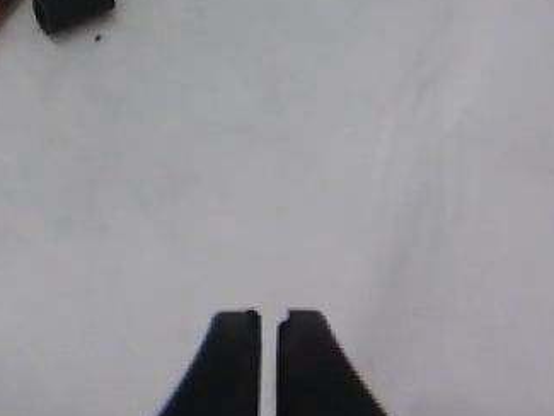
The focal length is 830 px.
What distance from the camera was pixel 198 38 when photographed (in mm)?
398

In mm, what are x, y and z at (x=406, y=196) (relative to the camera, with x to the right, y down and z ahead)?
(59, -5, 377)

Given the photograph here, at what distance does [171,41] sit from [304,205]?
0.105 metres

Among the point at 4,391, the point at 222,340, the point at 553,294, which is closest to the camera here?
the point at 222,340

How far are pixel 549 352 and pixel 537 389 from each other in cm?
1.7

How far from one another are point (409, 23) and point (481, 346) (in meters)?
0.171

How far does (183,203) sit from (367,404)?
0.890 feet

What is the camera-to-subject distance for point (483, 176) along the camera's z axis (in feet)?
1.277

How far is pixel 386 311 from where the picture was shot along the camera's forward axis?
1.150ft

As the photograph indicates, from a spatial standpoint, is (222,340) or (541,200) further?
(541,200)

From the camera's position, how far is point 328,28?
1.363 feet

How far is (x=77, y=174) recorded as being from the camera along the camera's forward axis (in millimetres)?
354

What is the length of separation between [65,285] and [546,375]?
197 millimetres

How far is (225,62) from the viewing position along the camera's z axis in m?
0.394

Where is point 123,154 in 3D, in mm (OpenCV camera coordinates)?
(-67, -24, 362)

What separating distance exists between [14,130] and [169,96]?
70 mm

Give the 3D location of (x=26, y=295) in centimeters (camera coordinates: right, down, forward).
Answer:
(-9.7, 3.4, 32.8)

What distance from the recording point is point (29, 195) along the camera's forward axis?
1.137ft

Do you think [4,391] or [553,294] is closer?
[4,391]

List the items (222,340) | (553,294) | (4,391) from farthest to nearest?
1. (553,294)
2. (4,391)
3. (222,340)

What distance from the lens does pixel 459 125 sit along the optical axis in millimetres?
401

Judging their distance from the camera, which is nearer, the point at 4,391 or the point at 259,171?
the point at 4,391

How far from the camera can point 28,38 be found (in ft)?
1.250
